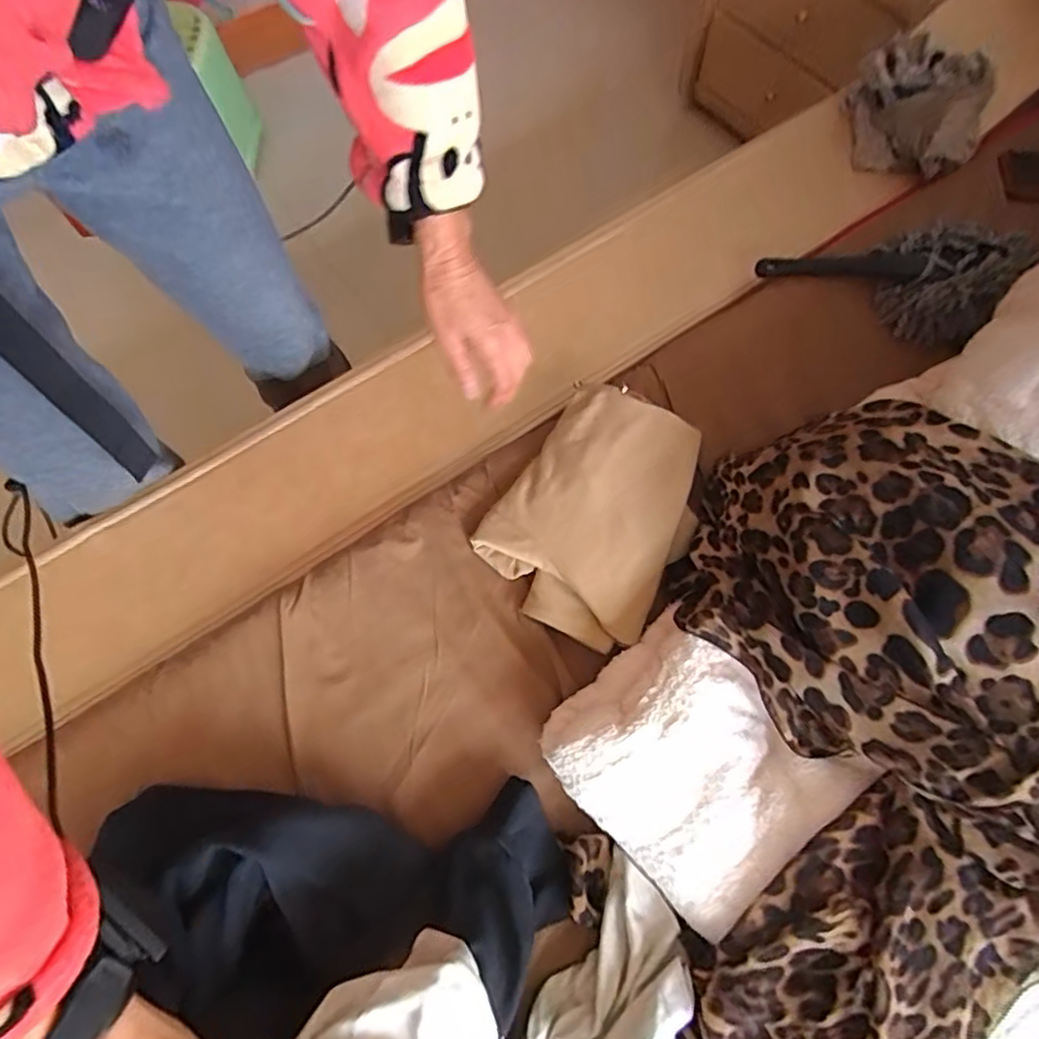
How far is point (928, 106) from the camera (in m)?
0.794
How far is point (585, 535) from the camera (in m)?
0.606
